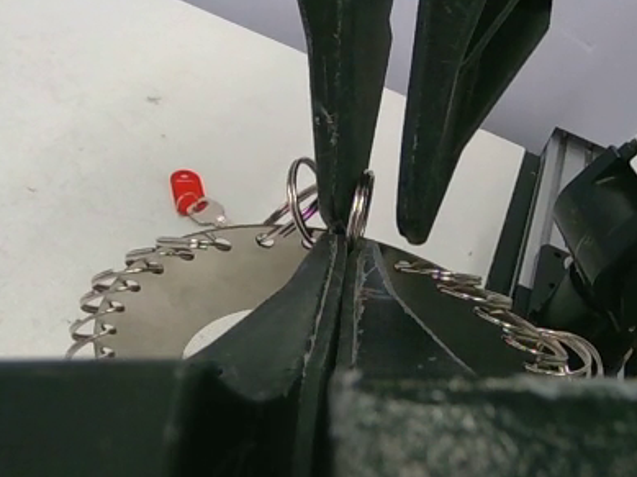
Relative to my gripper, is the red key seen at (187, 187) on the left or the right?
Easy: left.
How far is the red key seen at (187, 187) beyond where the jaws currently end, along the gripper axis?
It's 8.3 in.
